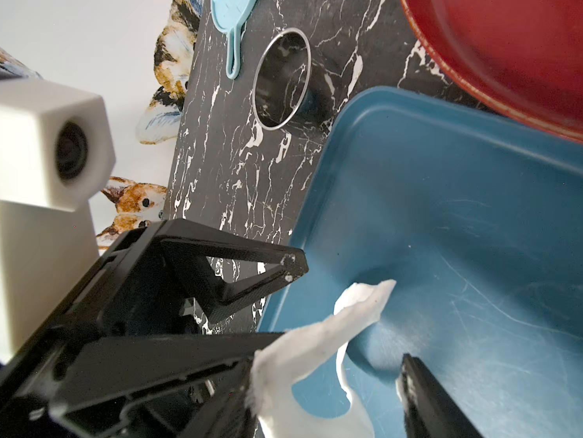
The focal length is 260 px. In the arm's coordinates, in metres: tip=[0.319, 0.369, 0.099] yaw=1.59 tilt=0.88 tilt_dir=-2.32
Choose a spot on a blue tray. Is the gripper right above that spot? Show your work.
Blue tray: at (547, 245)
Spot straight below the gripper: (422, 323)
Offset right in the picture ≈ 0.060 m
Offset up in the picture ≈ 0.043 m
Picture right, in the arm's axes = (cos(yaw), sin(yaw)) = (cos(1.59), sin(1.59)) = (-0.019, 1.000)
Picture up, in the arm's axes = (-sin(yaw), cos(yaw)) = (-1.000, -0.019)
Move = offset right * picture right + offset up * picture up = 0.060 * (-0.019, 1.000) + 0.043 * (-1.000, -0.019) = (-0.044, 0.059) m
Target = tip + move = (0.319, 0.369) + (-0.044, 0.059) = (0.275, 0.428) m
Distance to move = sqrt((-0.044)^2 + 0.059^2) = 0.074 m
Lined up (within 0.02 m)? 0.074 >= 0.02, so no
